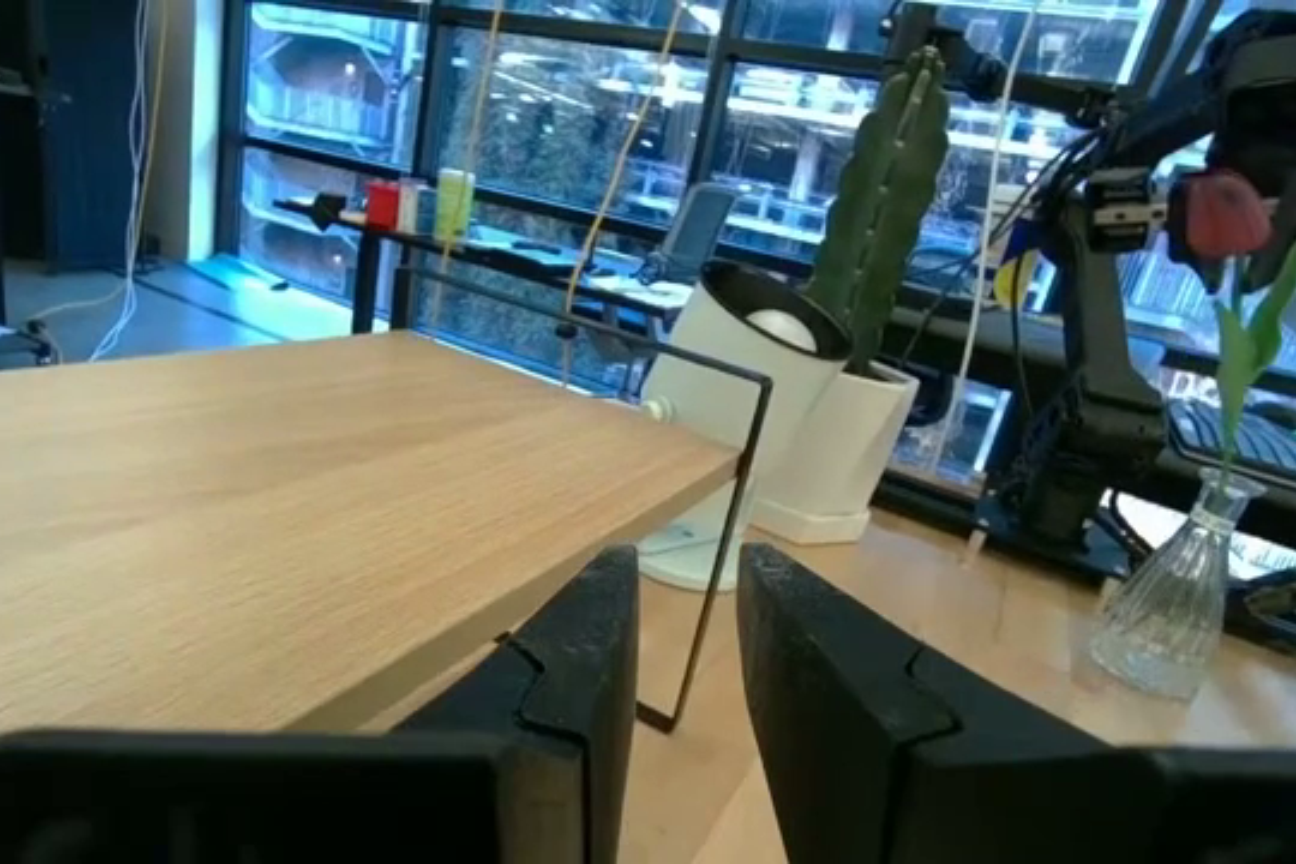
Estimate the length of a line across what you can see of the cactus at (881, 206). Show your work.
Actual size ≈ 6.6 cm
Endpoints: (838, 191), (919, 220)
Size in pixels = √((919 − 838)² + (220 − 191)²) = 86 px
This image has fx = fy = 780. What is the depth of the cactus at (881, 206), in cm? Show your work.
Depth = focal length × actual size / size in pixels = 780 × 6.6 / 86 = 59.9 cm
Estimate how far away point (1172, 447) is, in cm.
94.2
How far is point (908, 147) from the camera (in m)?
0.55
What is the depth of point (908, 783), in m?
0.06
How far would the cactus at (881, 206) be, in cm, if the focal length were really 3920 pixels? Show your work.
Depth = focal length × actual size / size in pixels = 3920 × 6.6 / 86 = 300.8 cm
